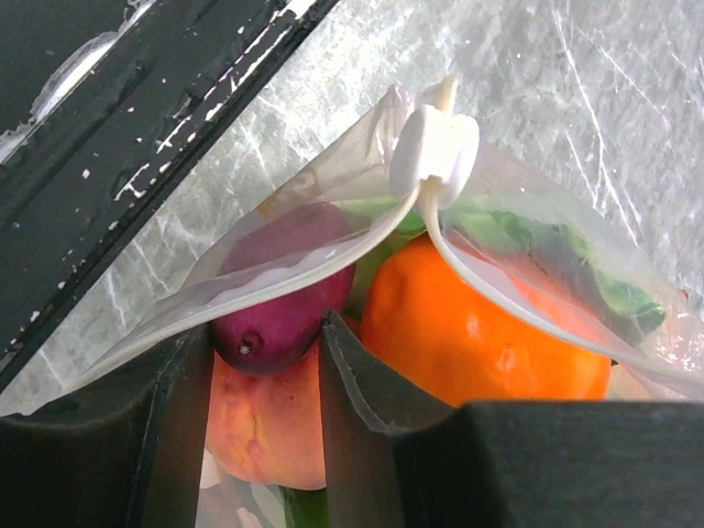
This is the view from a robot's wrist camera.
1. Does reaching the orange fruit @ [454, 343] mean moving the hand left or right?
right
